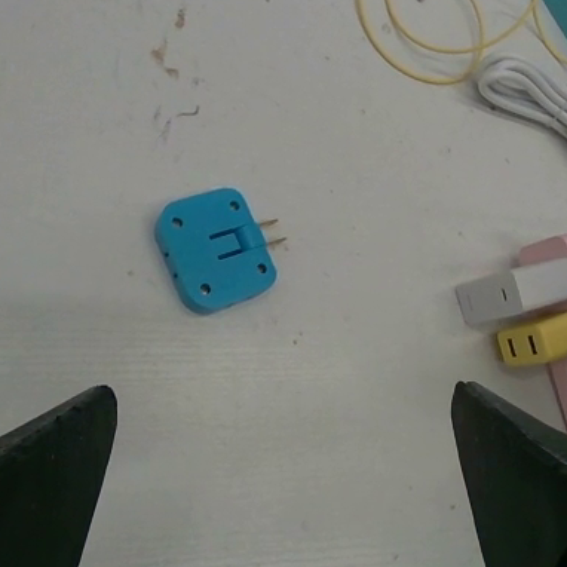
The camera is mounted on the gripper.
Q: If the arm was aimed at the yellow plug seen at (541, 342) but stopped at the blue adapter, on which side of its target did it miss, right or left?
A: left
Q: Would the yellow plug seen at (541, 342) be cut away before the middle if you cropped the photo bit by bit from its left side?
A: no
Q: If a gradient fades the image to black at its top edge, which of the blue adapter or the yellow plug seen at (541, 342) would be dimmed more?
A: the blue adapter
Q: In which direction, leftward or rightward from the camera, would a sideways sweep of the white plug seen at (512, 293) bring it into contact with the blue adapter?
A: leftward
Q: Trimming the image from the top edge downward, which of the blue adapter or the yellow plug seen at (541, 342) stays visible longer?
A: the yellow plug
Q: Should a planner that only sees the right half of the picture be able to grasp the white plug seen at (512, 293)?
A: yes
